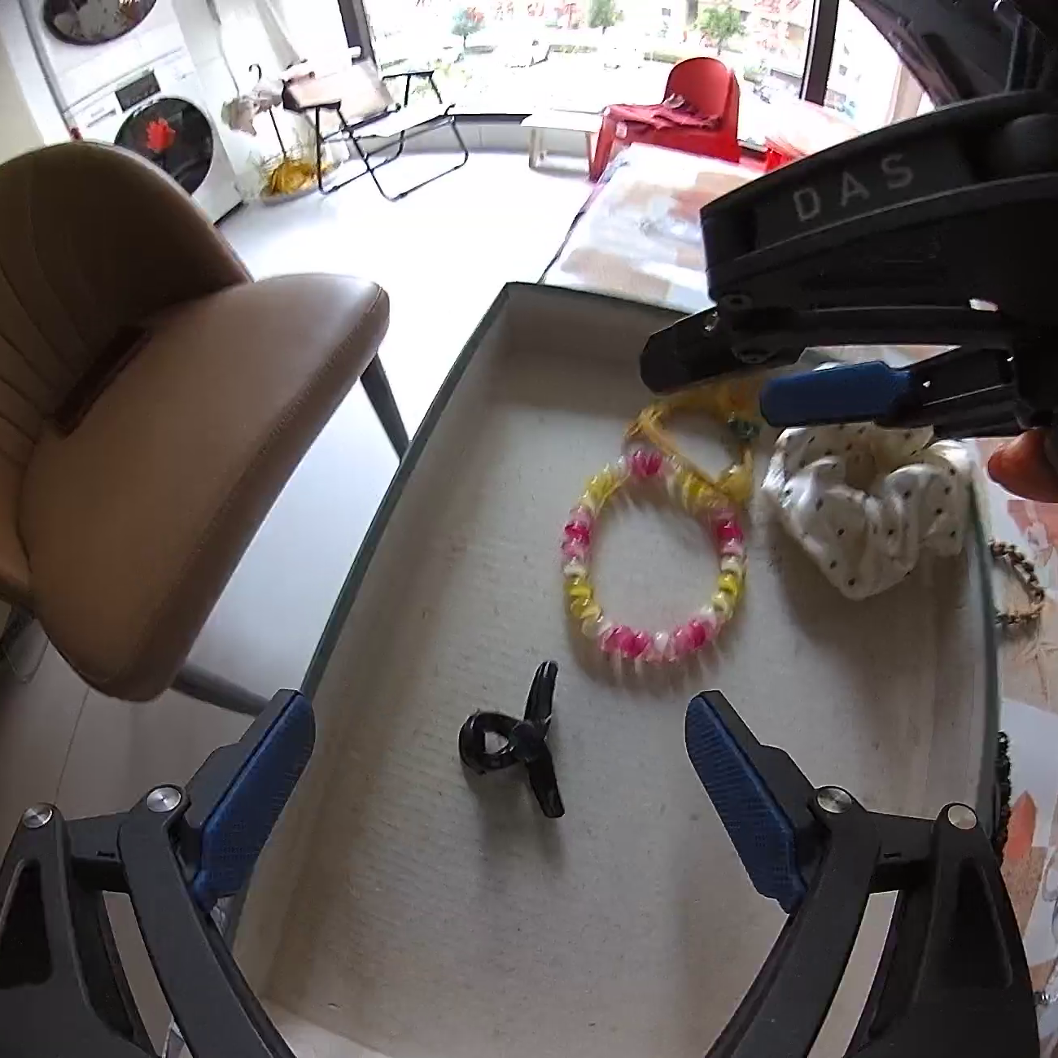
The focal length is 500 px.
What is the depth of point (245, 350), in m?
0.426
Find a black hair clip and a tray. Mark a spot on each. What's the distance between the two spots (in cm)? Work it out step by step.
Black hair clip: at (526, 736), depth ~ 12.7 cm
Tray: at (418, 916), depth ~ 12.1 cm
Offset in the image plane ~ 6.7 cm
Depth offset = 12.7 - 12.1 = 0.6 cm
Straight-line distance = sqrt(offset in the image plane**2 + depth offset**2) = sqrt(6.7**2 + 0.6**2) = 6.7 cm
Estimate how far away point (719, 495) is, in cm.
16.7
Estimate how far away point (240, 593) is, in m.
0.810
